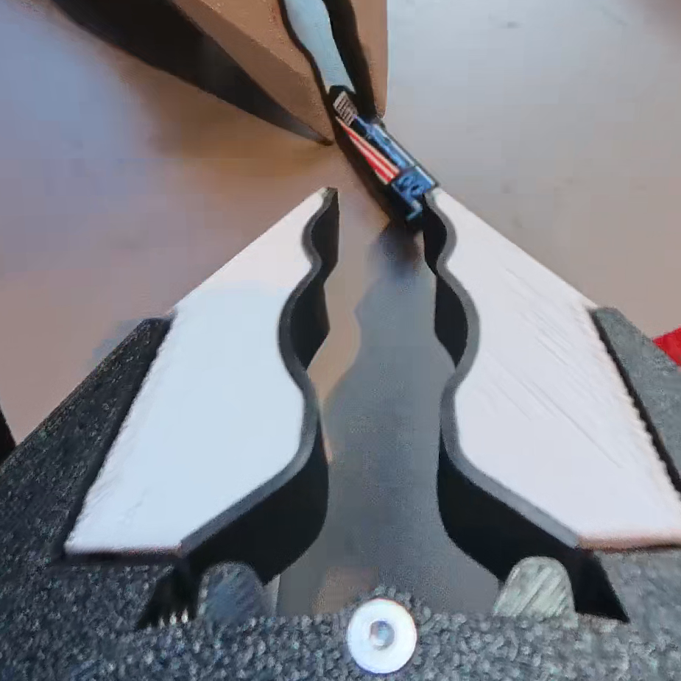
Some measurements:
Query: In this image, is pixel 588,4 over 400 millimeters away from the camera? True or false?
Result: false
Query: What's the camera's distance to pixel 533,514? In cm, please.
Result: roughly 7 centimeters
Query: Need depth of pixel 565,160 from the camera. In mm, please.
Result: roughly 183 millimeters
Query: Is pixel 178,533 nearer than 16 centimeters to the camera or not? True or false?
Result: true
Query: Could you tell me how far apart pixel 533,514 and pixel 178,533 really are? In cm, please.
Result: roughly 4 centimeters
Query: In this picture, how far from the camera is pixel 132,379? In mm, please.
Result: roughly 87 millimeters
